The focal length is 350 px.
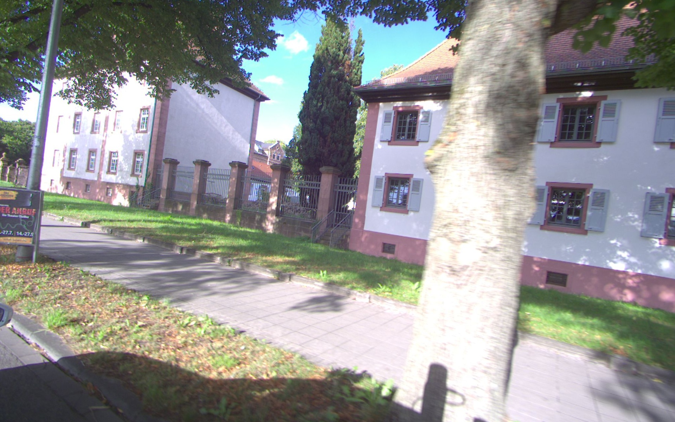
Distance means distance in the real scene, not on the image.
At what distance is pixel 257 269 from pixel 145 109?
25.3 metres

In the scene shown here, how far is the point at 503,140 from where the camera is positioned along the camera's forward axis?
5.99ft

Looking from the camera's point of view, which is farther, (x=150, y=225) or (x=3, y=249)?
(x=150, y=225)

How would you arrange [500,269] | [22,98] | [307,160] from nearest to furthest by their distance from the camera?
[500,269] < [307,160] < [22,98]

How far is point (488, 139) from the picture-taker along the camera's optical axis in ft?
6.04

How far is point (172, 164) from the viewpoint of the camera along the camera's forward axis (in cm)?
2462

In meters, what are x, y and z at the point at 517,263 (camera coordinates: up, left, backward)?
(-0.22, -0.93, -1.80)

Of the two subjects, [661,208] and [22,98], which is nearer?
[661,208]

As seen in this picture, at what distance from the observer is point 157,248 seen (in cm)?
904

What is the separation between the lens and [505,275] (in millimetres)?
1765

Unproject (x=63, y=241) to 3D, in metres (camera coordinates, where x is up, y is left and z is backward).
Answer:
(-0.48, 6.53, -8.20)

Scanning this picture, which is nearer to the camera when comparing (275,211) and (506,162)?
(506,162)

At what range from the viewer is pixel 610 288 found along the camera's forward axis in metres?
11.3

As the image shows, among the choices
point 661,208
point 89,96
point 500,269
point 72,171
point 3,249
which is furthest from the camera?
point 72,171

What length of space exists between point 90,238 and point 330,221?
10235 mm

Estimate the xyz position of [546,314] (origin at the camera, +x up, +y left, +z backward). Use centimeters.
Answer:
(-153, -353, -589)

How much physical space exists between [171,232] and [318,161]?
28.4 ft

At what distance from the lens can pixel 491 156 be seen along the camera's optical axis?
1.83 metres

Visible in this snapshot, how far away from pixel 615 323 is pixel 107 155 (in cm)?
3442

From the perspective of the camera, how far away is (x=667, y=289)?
1063 cm

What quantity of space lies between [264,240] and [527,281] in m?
11.6

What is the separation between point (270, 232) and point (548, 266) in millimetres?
12086

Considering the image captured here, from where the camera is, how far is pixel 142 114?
27.1 metres
